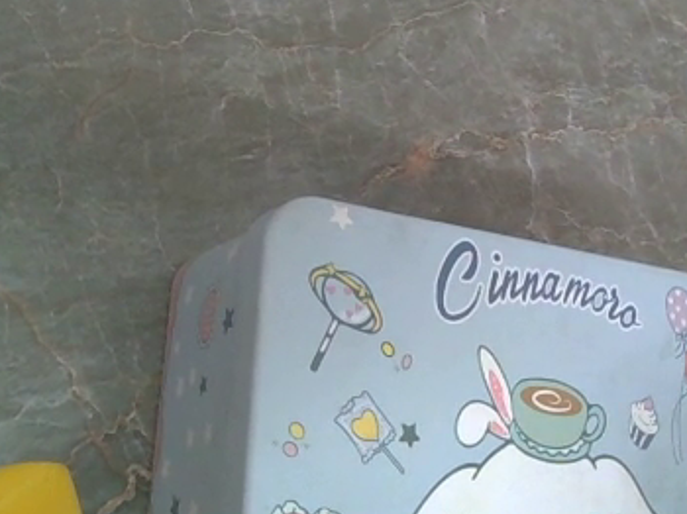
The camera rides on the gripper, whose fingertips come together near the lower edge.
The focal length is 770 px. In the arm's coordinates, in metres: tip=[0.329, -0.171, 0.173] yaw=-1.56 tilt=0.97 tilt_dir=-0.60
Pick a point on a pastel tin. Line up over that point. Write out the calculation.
Pastel tin: at (442, 448)
Going straight down, the gripper lands at: (97, 472)
Gap right in the image ≈ 0.063 m
Gap up in the image ≈ 0.006 m
Image right, in the arm's axes = (cos(yaw), sin(yaw)) = (cos(-1.56), sin(-1.56)) = (0.011, -1.000)
Image up, in the arm's axes = (-sin(yaw), cos(yaw)) = (1.000, 0.011)
Move = gap right · image right + gap up · image up = 0.063 · (0.011, -1.000) + 0.006 · (1.000, 0.011) = (0.007, -0.063) m
Target = tip + move = (0.329, -0.171) + (0.007, -0.063) = (0.336, -0.234) m
Length of the move = √(0.007² + (-0.063)²) = 0.063 m
Lined up to begin with (within 0.02 m)? 0.063 ≥ 0.02, so no
